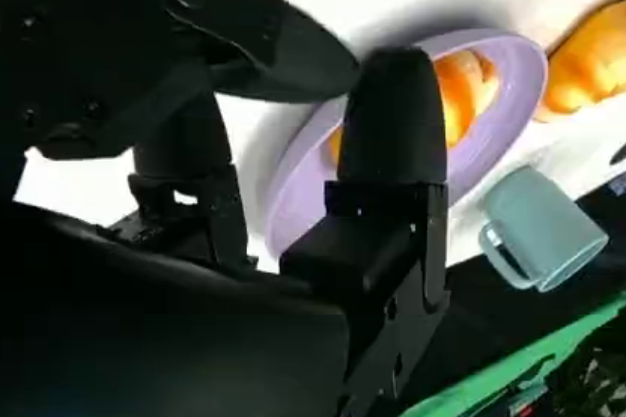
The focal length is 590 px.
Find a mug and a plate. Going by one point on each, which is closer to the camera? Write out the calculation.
Mug: pixel (542, 231), depth ≈ 51.0 cm
Plate: pixel (497, 131), depth ≈ 40.2 cm
Compare the depths: 40.2 < 51.0
Closer: plate
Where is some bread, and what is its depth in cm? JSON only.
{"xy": [459, 95], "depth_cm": 28.2}
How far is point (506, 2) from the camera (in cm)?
31.8
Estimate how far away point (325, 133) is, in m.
0.267
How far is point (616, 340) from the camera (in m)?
4.075
